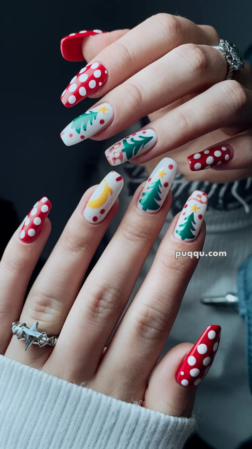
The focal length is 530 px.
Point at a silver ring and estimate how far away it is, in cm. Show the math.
Position in the image: (32, 335)
Edges: (11, 326), (54, 343)
Size in the image = √((54 - 11)² + (343 - 326)²) = 46 px
Actual size ≈ 2.0 cm
Distance = focal length × actual size / size in the image = 530 × 2.0 / 46 = 23.0 cm
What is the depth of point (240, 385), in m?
0.297
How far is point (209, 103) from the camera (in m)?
0.228
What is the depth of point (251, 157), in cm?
24.9
